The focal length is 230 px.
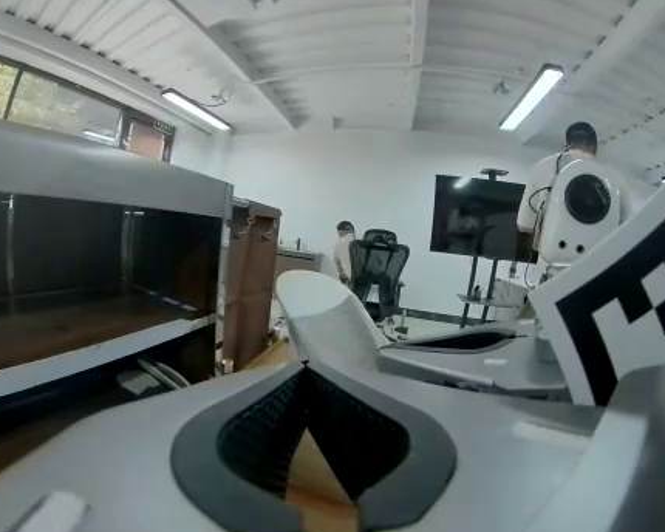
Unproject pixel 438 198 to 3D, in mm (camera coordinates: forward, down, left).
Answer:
(2053, -608, -991)

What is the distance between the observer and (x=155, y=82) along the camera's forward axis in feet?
6.843

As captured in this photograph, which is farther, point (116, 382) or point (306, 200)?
point (306, 200)

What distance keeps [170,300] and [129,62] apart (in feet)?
11.094

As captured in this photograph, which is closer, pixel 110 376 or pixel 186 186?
pixel 186 186

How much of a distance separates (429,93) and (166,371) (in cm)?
352.4

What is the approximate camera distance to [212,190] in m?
0.409

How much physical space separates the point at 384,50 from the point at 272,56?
1.183 m

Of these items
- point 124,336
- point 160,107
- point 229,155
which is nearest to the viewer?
point 124,336

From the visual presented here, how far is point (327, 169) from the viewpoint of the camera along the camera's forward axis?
341.0 centimetres

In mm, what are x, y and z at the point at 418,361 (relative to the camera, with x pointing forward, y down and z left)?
(127, 54, -49)

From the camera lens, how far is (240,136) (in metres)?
3.635

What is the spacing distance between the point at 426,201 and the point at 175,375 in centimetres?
340.9

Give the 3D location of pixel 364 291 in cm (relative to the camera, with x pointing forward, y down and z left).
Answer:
(205.6, 22.5, -28.0)

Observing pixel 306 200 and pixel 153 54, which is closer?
pixel 153 54

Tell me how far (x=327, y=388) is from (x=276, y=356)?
569mm

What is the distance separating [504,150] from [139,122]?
553.1 centimetres

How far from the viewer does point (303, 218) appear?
3503 mm

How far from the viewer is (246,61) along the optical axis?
1.913m

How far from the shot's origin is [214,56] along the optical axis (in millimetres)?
1793

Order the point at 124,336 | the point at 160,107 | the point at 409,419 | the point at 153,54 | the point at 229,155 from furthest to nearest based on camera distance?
1. the point at 229,155
2. the point at 160,107
3. the point at 153,54
4. the point at 124,336
5. the point at 409,419

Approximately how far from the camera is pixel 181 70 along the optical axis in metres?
1.946

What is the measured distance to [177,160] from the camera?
122.72 inches
